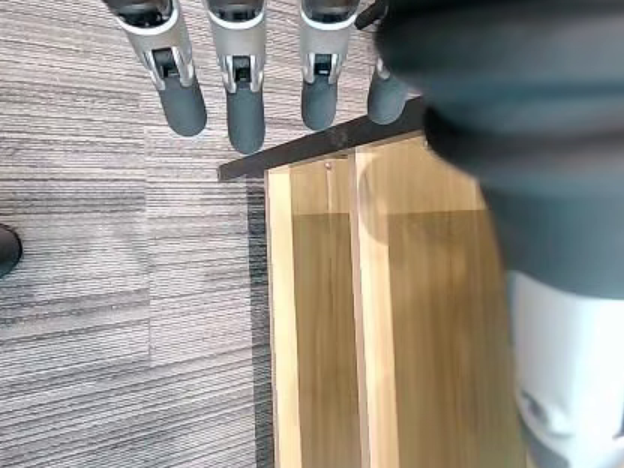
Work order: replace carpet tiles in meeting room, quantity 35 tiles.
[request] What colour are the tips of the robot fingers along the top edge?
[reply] Dark grey
[request] Measure how far pixel [194, 416] and the carpet floor at [11, 51] are from each other.
[reply] ~48.5 cm
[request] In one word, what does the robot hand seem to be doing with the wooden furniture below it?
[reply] Reaching
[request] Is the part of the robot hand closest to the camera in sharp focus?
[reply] No, the large part on the right is blurry.
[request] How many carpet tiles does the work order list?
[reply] 35 tiles
